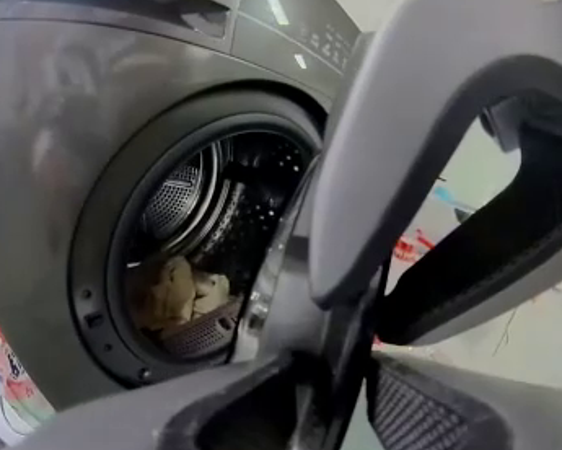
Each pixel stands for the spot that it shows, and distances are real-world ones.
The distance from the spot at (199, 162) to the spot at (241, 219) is 0.21 meters.
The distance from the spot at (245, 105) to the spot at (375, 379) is 0.25 meters.
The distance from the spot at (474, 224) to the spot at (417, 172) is 0.06 meters.
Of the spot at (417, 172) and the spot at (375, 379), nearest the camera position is the spot at (417, 172).
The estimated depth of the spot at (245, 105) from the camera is 0.24 meters.
